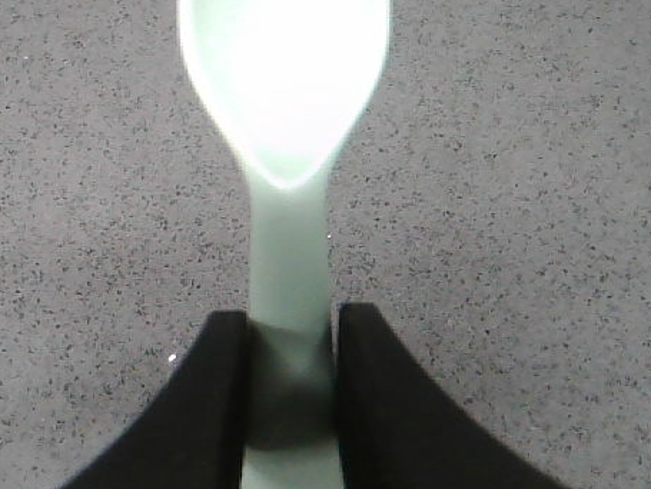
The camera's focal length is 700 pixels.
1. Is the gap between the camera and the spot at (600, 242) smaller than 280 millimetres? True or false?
False.
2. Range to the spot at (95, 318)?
383 millimetres.
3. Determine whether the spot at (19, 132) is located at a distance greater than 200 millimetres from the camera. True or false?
True.
